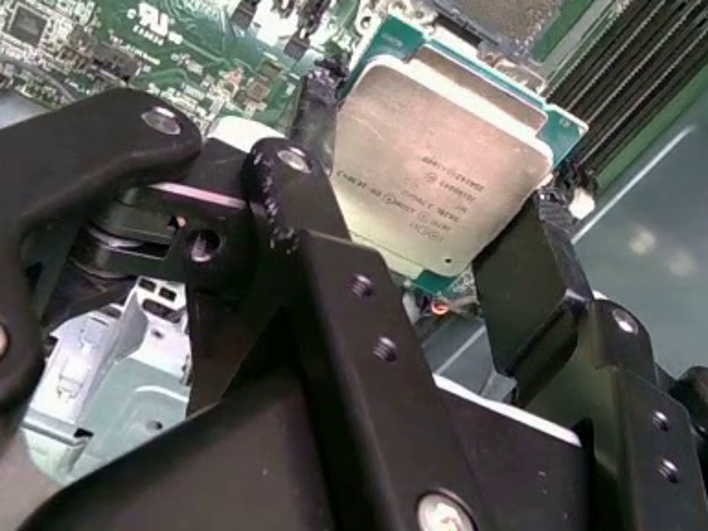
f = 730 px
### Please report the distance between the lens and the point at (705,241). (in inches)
9.3

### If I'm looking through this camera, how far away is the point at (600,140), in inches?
10.9

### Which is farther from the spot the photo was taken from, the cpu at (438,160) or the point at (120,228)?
cpu at (438,160)

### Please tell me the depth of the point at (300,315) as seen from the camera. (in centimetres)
8.5

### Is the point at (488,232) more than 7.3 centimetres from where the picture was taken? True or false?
True.

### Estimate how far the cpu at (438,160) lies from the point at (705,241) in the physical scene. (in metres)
0.137

